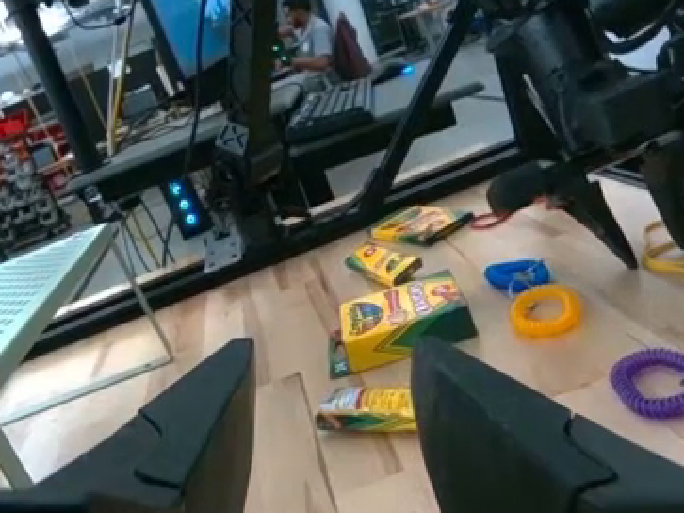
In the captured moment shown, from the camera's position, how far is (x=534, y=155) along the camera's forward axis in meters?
0.786

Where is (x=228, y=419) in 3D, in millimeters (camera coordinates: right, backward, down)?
(-14, -76, 21)

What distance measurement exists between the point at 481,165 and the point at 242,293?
1.128 ft

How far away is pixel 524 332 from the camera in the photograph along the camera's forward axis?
437mm

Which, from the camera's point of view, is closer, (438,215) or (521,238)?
(521,238)

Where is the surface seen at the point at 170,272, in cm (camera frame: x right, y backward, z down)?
(-23.5, -81.5, 2.2)

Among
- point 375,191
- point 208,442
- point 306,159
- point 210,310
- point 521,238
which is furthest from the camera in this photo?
point 306,159

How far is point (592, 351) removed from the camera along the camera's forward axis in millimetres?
399

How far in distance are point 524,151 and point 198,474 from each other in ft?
2.564

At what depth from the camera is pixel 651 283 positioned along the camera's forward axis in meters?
0.449

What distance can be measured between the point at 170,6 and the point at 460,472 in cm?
96.2

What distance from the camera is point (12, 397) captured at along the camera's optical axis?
637 mm

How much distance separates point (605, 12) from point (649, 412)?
0.277 metres

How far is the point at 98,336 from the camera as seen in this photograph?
72.3 cm

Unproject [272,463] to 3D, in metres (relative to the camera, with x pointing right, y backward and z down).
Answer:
(-0.047, -0.398, 0.135)

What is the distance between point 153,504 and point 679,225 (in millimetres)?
496

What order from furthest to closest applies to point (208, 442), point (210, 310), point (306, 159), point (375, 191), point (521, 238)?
point (306, 159) → point (375, 191) → point (210, 310) → point (521, 238) → point (208, 442)

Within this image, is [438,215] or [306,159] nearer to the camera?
[438,215]

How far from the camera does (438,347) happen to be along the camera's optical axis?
0.102 m

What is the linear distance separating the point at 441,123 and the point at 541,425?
3.194 ft

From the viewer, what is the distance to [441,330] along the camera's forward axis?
45.8 cm

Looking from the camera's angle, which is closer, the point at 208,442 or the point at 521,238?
the point at 208,442

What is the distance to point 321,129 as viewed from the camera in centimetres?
108.7
